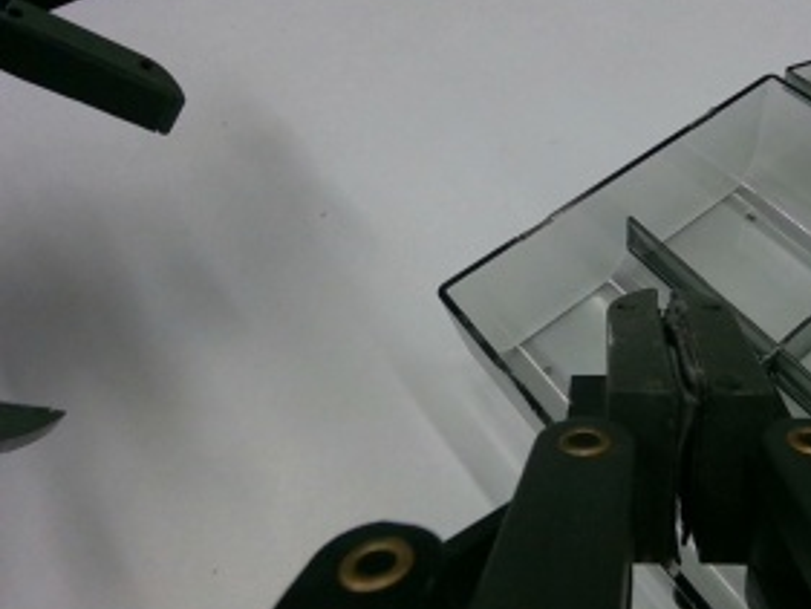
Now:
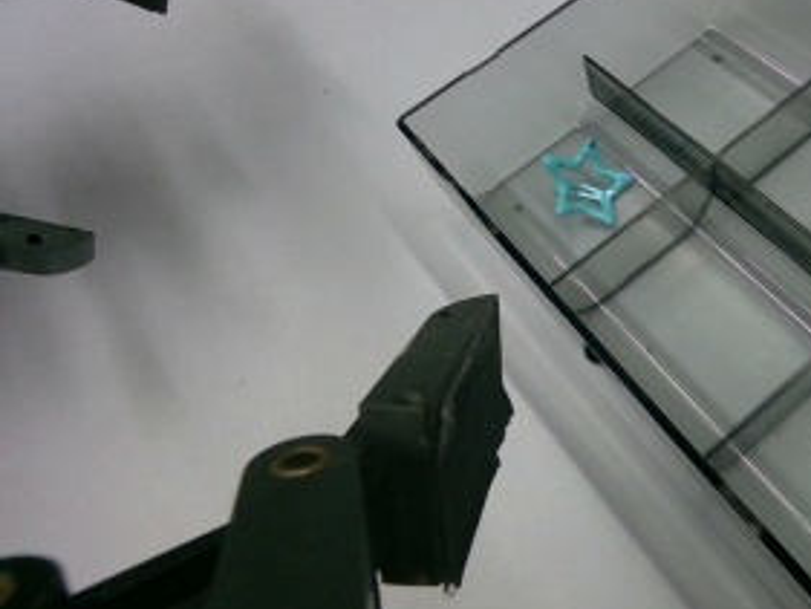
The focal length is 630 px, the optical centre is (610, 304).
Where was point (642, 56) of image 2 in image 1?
[677, 212]
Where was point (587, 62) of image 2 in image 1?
[630, 222]
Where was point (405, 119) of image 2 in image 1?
[447, 288]
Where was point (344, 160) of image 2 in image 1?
[347, 296]
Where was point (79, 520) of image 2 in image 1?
out of view
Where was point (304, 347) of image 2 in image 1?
[297, 527]
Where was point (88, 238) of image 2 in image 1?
[56, 418]
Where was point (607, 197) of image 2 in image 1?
hidden
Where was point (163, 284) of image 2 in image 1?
[121, 434]
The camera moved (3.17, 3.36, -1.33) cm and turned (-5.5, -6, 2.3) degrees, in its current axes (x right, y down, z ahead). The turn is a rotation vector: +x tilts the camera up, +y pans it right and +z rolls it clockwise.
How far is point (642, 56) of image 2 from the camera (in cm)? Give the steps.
Same point in image 1: (677, 212)
Lens distortion: small
Corrected for the turn = (677, 212) rotated by (5.5, 6, -2.3) degrees = (742, 143)
Parallax in x = 742 − 642 = 100 px
Pixels from centre = 742 − 610 = 132 px
Depth = (focal length × move right − pixels from centre × move ahead) / parallax = (630 × 3.17 − 132 × (-1.33)) / 100 = (1997.1 − (-175.56)) / 100 = 2172.66 / 100 = 21.7 cm
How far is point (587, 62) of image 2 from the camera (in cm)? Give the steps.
Same point in image 1: (630, 222)
Lens distortion: small
Corrected for the turn = (630, 222) rotated by (5.5, 6, -2.3) degrees = (693, 156)
Parallax in x = 693 − 587 = 106 px
Pixels from centre = 693 − 610 = 83 px
Depth = (focal length × move right − pixels from centre × move ahead) / parallax = (630 × 3.17 − 83 × (-1.33)) / 106 = (1997.1 − (-110.39)) / 106 = 2107.49 / 106 = 19.9 cm
